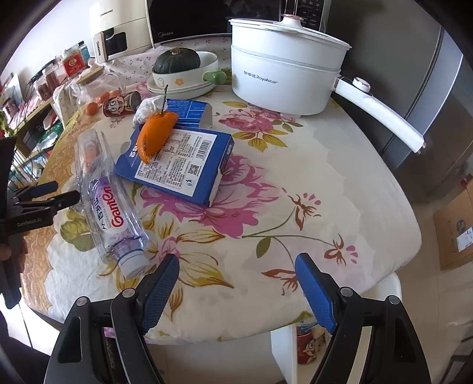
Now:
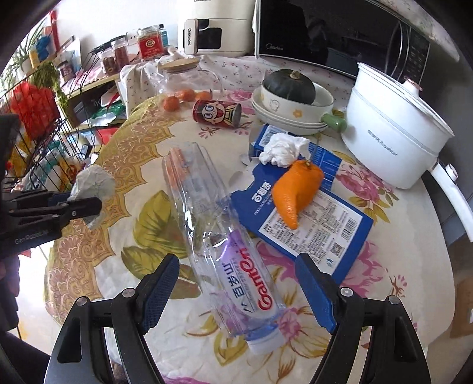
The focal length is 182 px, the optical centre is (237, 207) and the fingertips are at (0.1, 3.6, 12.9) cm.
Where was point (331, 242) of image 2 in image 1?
[188, 165]
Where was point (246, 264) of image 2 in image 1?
[106, 196]
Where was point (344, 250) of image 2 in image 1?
[201, 167]
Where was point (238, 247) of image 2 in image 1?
[103, 186]
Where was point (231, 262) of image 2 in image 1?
[97, 196]
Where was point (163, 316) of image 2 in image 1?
[85, 266]
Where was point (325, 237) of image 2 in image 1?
[181, 163]
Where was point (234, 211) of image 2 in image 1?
[107, 165]
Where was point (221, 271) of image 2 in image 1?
[93, 205]
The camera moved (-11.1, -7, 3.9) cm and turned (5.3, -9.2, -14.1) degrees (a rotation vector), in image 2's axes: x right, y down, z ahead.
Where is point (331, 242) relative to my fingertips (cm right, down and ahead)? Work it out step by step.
In image 1: (188, 165)
Lens distortion: too large to triangulate
Depth ≈ 17.1 cm
Right of the camera ≈ 9.9 cm
Down from the camera ≈ 3.6 cm
From the fingertips = (right, down, depth) - fingertips = (9.9, 3.6, 17.1) - (0.1, 3.6, 12.9) = (9.8, 0.0, 4.2) cm
If I closed now, would that point be between the fingertips? no
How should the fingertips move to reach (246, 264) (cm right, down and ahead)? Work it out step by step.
In image 1: (106, 196)
Lens distortion: too large to triangulate
Depth ≈ 13.4 cm
Right of the camera = (x - centre x) × depth / focal length = (246 - 237) × 13.4 / 182 = 0.7 cm
Down from the camera = (y - centre y) × depth / focal length = (264 - 207) × 13.4 / 182 = 4.2 cm
From the fingertips = (right, down, depth) - fingertips = (0.7, 4.2, 13.4) - (0.1, 3.6, 12.9) = (0.6, 0.6, 0.5) cm
If I closed now, would that point be between the fingertips? yes
